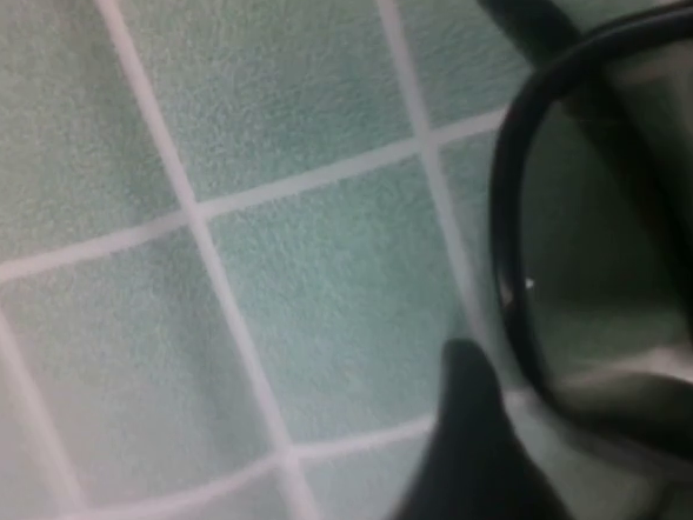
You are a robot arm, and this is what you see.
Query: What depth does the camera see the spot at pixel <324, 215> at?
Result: 121 mm.
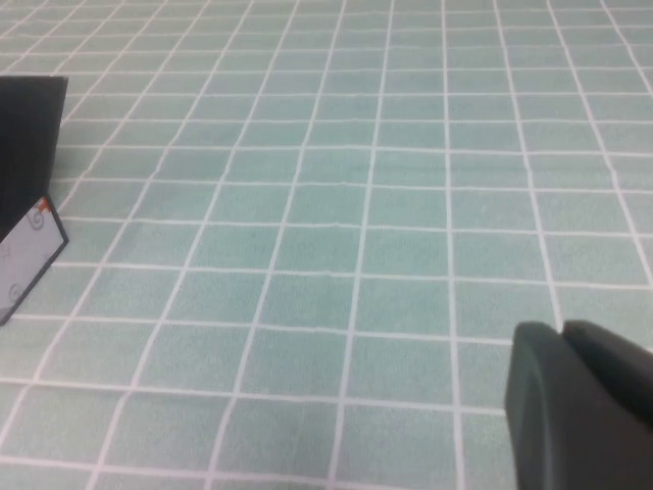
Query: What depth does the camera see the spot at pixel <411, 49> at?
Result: 537 mm.
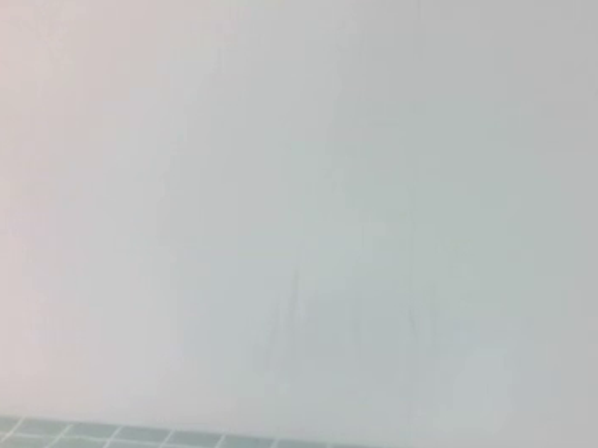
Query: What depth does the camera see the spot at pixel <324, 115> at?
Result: 613 mm.
